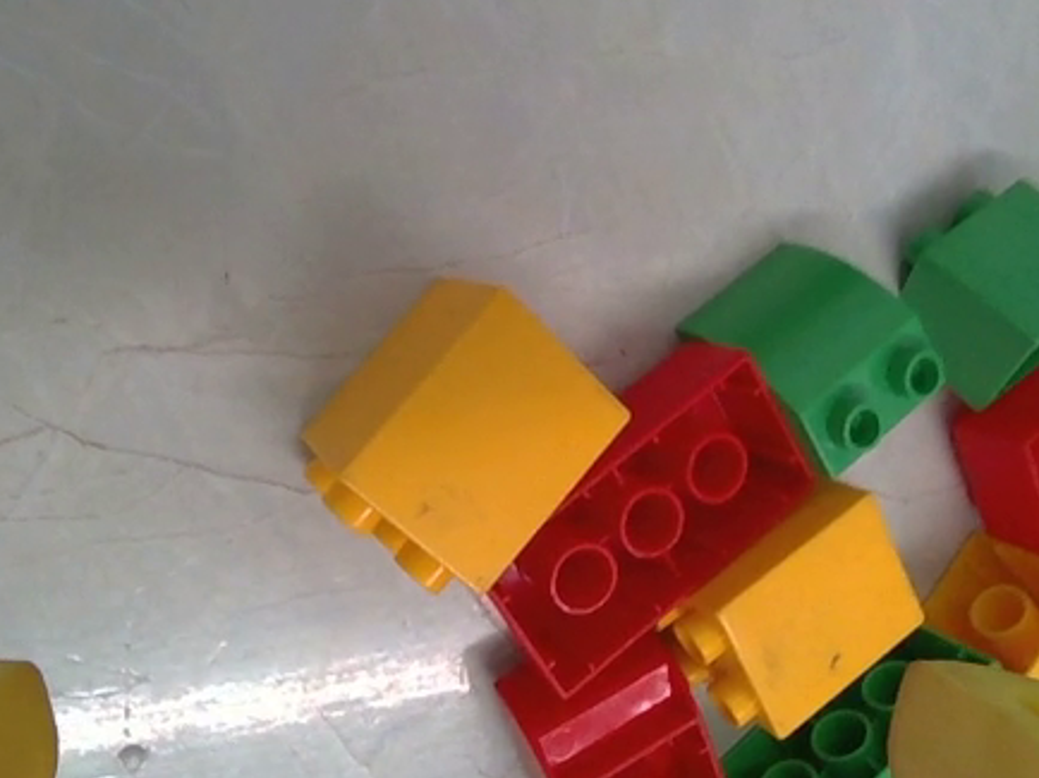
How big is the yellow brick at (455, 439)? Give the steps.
Physical size ≈ 4.3 cm
Edge pixels: (374, 535), (548, 331)
Apparent size = sqrt((548 - 374)^2 + (535 - 331)^2) = 268 px
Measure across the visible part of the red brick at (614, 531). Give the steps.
Physical size ≈ 6.3 cm
Edge pixels: (507, 623), (773, 396)
Apparent size = sqrt((773 - 507)^2 + (623 - 396)^2) = 350 px
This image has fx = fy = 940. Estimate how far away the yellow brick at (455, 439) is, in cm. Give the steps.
Depth = focal length * physical size / apparent size = 940 * 4.3 / 268 = 15.1 cm
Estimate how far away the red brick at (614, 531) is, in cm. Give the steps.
Depth = focal length * physical size / apparent size = 940 * 6.3 / 350 = 16.9 cm
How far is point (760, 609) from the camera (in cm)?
16.8
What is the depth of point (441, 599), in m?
0.181
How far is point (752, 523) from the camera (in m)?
0.176
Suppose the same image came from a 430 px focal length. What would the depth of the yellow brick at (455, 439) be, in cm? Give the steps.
Depth = focal length * physical size / apparent size = 430 * 4.3 / 268 = 6.9 cm
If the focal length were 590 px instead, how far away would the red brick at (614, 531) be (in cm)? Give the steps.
Depth = focal length * physical size / apparent size = 590 * 6.3 / 350 = 10.6 cm
